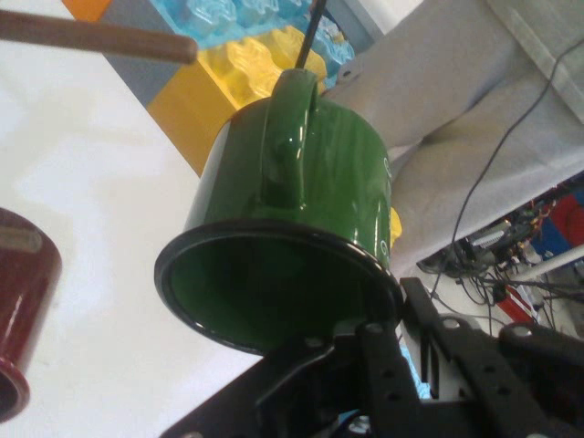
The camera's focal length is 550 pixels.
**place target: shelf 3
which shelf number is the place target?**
shelf 3

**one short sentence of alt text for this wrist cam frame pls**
A robot gripper holds a tilted mug by its rim above a white table.

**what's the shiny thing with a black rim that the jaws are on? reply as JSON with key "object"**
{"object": "mug"}

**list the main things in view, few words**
green mug, dark red mug, wooden rods, black gripper, person's legs, cables

**What's the camera's distance to the green mug seen at column 292, row 182? (in m)**
Roughly 0.153m

